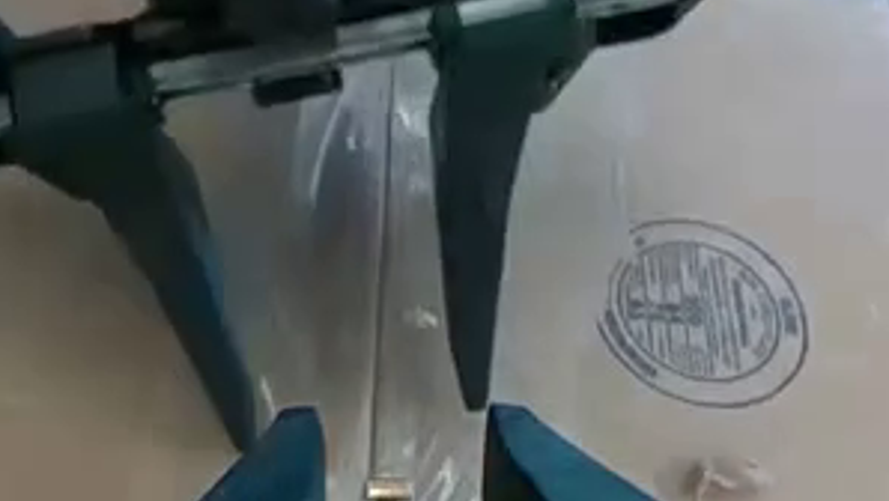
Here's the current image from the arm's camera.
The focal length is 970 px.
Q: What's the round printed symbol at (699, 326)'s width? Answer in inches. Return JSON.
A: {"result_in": 3.4}
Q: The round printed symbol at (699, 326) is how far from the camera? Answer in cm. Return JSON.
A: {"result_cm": 42.4}
